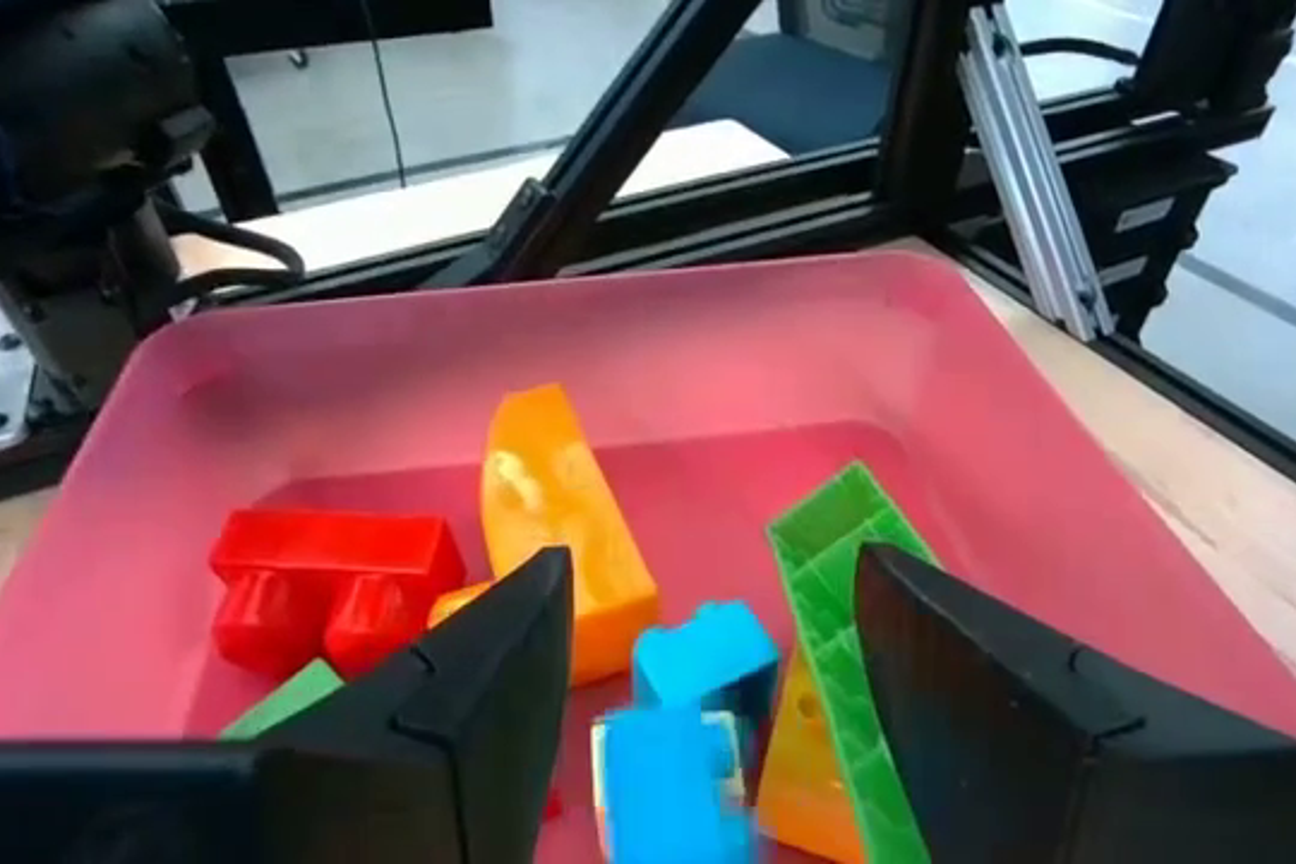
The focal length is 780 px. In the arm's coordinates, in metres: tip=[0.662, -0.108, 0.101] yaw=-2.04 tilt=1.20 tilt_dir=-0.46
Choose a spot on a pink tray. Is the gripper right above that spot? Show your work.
Pink tray: pixel (1028, 382)
Going straight down, the gripper lands: below the picture
Error right in the picture ≈ 0.092 m
Error up in the picture ≈ 0.100 m
Picture right, in the arm's axes = (cos(yaw), sin(yaw)) = (cos(-2.04), sin(-2.04)) = (-0.452, -0.892)
Picture up, in the arm's axes = (-sin(yaw), cos(yaw)) = (0.892, -0.452)
Move = error right × picture right + error up × picture up = 0.092 × (-0.452, -0.892) + 0.100 × (0.892, -0.452) = (0.048, -0.127) m
New position = tip + move = (0.662, -0.108) + (0.048, -0.127) = (0.710, -0.235) m
Length of the move = √(0.048² + (-0.127)²) = 0.136 m
Lined up (within 0.02 m)? 0.136 ≥ 0.02, so no
